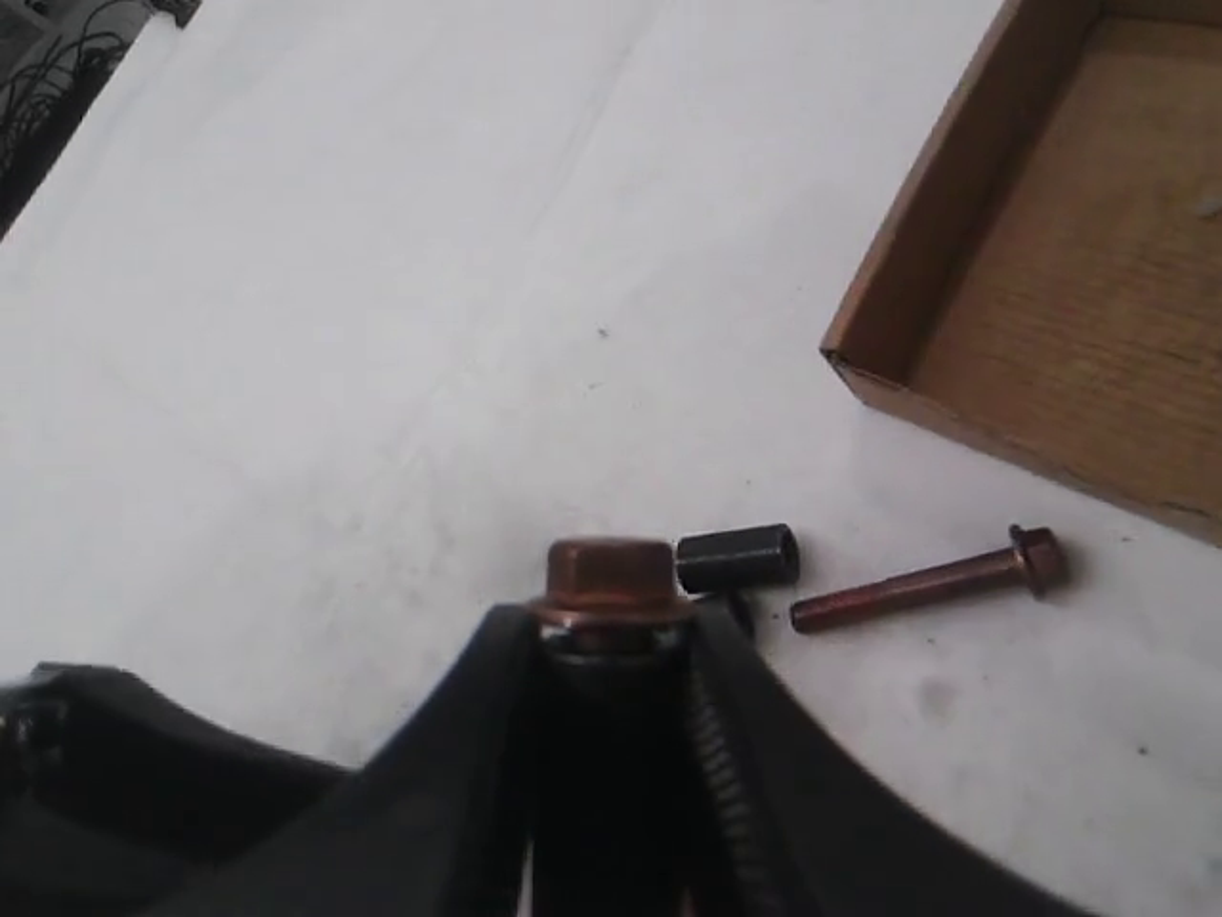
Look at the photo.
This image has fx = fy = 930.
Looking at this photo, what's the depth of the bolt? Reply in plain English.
Roughly 10.6 cm.
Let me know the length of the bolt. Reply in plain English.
It comes to about 1.5 cm.
